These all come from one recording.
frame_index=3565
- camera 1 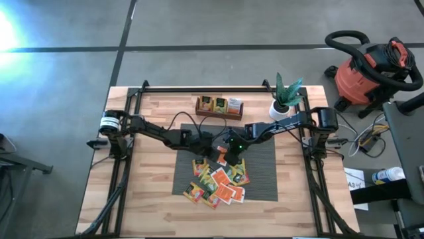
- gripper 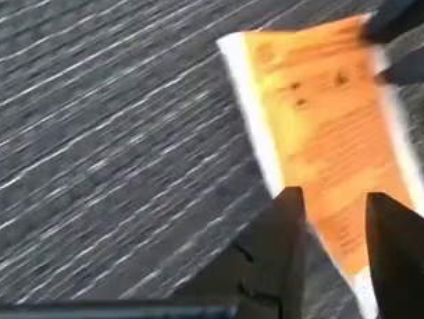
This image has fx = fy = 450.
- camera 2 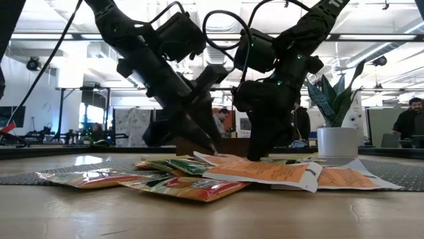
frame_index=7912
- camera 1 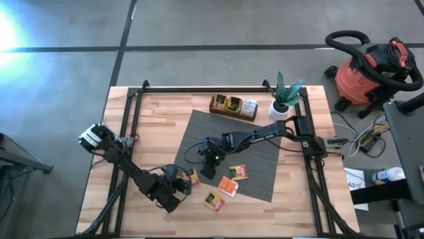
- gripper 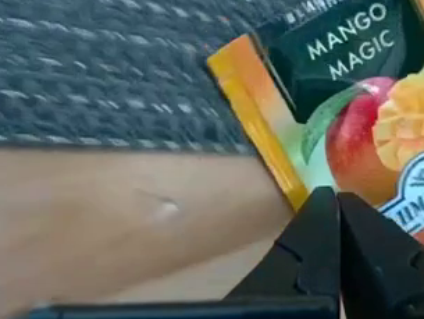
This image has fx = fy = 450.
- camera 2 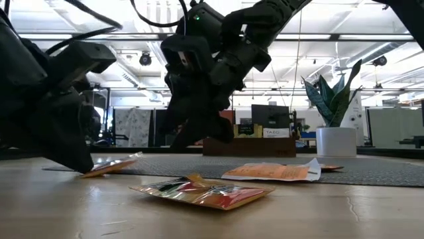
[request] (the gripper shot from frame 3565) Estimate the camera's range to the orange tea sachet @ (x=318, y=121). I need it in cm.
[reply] 12.9 centimetres from the camera.
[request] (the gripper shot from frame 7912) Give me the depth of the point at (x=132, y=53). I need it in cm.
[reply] 9.2 centimetres or so.
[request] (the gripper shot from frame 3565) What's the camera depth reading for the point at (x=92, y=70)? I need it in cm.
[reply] 10.7 centimetres from the camera.
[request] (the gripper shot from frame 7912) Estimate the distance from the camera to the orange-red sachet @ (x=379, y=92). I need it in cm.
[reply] Approximately 10.0 centimetres.
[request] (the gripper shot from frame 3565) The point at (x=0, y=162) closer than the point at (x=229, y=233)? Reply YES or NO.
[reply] YES.
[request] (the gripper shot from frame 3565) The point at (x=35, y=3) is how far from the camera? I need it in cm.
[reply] About 10.2 centimetres from the camera.
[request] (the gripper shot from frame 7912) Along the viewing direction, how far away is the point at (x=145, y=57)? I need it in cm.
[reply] The camera is 9.3 centimetres from the point at (x=145, y=57).
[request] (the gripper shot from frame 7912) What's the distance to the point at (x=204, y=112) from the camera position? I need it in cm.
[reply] 9.6 centimetres or so.
